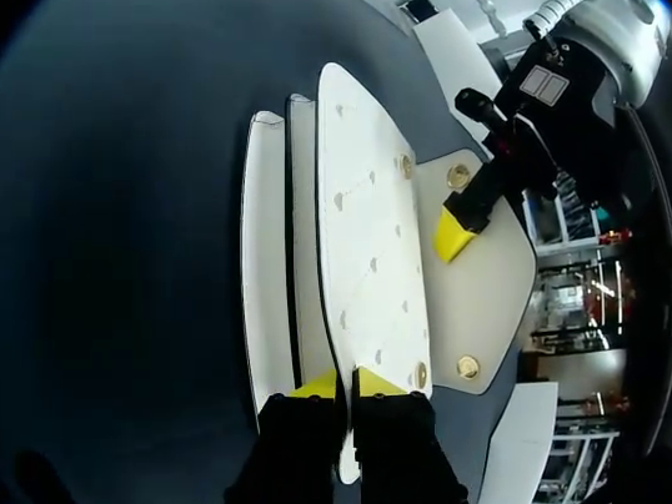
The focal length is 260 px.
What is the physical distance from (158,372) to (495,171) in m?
0.223

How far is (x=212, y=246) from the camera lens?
0.421 feet

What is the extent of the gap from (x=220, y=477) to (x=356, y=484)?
0.118 metres

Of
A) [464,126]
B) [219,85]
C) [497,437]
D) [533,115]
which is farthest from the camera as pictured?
[464,126]

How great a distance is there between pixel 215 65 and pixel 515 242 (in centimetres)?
24.2

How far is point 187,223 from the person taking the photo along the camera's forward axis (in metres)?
0.120

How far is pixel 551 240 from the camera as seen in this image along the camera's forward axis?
1920mm

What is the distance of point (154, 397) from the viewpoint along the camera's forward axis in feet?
0.292

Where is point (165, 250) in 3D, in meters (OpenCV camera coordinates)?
(-0.083, -0.002, 0.110)

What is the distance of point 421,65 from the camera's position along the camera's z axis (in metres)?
0.455

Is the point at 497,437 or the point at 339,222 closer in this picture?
the point at 339,222

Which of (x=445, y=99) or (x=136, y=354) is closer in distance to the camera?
(x=136, y=354)

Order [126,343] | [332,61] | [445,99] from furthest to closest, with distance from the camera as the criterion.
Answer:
1. [445,99]
2. [332,61]
3. [126,343]

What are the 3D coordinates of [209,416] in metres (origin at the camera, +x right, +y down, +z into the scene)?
(-0.066, 0.082, 0.105)

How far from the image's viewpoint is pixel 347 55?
0.257 meters

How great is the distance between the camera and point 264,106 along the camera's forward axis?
0.541 feet

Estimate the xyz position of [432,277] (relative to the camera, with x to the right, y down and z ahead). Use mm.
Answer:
(75, 19, 196)

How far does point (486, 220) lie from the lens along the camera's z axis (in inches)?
6.34

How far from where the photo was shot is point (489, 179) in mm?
148

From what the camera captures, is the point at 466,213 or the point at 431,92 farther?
the point at 431,92

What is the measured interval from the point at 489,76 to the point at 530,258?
53.2cm

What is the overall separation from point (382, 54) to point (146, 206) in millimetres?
403

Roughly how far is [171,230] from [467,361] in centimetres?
21.1
